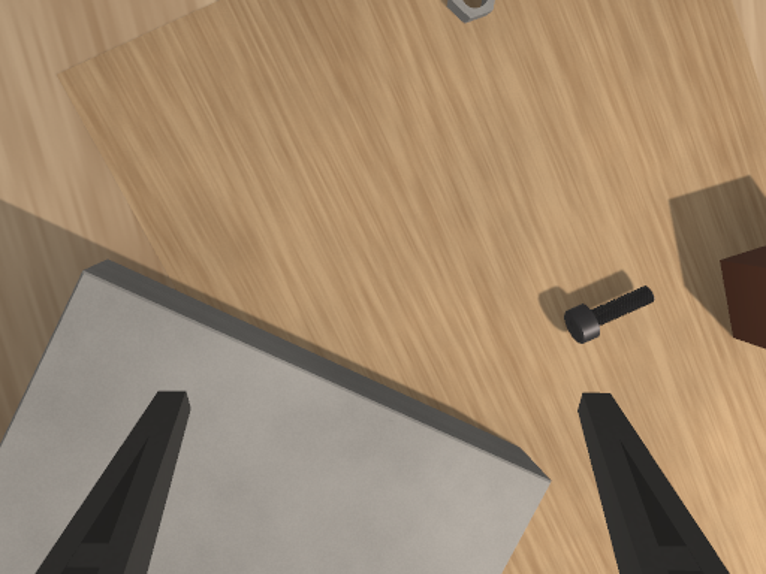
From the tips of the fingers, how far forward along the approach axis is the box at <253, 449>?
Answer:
about 7.4 centimeters
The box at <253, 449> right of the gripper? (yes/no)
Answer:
no
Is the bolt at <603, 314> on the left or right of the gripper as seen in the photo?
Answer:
right
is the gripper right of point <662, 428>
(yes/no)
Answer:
no
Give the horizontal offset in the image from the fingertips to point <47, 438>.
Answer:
11.2 centimeters left
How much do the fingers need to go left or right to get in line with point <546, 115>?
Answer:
6.5 centimeters right
